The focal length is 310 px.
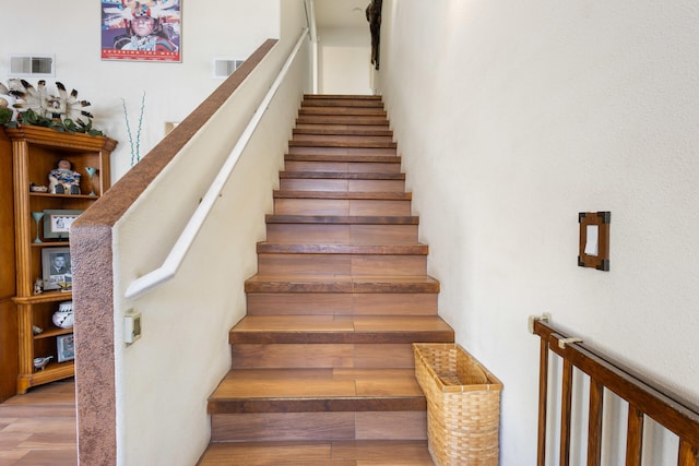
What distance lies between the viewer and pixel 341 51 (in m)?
6.67

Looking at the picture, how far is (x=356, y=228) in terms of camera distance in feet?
6.81

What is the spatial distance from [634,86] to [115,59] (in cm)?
325

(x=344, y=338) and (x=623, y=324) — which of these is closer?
(x=623, y=324)

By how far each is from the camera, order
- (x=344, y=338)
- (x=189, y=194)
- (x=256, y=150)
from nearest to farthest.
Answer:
(x=189, y=194)
(x=344, y=338)
(x=256, y=150)

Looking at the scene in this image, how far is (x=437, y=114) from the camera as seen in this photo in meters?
1.73

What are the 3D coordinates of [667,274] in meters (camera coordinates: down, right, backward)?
(0.07, 0.55, -0.53)

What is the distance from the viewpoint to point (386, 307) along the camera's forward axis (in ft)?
5.42

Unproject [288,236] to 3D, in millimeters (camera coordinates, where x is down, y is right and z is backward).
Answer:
(22, -405, -2070)

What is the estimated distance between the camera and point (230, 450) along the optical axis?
1.17 metres

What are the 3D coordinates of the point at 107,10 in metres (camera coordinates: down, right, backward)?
(-1.79, -1.94, -2.49)

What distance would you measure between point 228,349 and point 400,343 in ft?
2.56

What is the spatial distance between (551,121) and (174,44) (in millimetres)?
2920

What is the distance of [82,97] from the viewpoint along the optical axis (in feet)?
7.98

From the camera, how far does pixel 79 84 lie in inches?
96.0

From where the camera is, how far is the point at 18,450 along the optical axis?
148cm

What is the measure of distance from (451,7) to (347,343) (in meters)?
1.71

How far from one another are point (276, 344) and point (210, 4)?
9.26ft

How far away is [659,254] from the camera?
54 cm

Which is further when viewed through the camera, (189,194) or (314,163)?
(314,163)

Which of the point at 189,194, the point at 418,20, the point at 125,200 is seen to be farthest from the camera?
the point at 418,20

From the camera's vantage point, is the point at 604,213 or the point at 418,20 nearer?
the point at 604,213

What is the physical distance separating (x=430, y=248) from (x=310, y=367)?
3.02 ft
